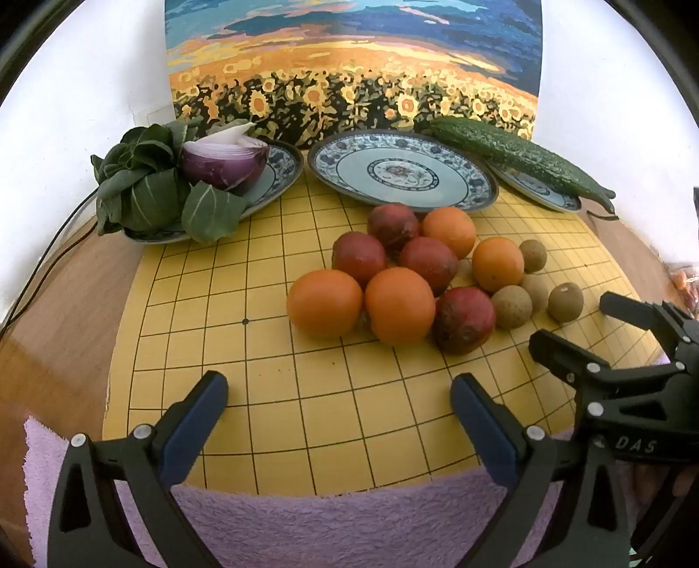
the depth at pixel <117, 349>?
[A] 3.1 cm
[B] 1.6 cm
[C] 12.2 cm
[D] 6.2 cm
C
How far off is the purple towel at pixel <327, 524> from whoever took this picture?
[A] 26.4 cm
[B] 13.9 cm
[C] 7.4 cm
C
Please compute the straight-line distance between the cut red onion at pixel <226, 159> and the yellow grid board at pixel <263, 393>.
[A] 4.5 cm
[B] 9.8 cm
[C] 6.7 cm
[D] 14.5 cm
D
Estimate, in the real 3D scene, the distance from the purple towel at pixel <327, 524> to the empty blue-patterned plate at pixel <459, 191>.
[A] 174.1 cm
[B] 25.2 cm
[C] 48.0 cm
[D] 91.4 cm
B
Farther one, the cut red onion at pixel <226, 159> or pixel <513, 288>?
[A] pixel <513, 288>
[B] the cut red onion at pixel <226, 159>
B
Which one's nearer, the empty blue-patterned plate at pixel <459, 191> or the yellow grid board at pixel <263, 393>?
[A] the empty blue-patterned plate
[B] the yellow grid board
B
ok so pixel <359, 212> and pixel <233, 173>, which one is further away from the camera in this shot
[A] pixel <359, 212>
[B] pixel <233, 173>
A
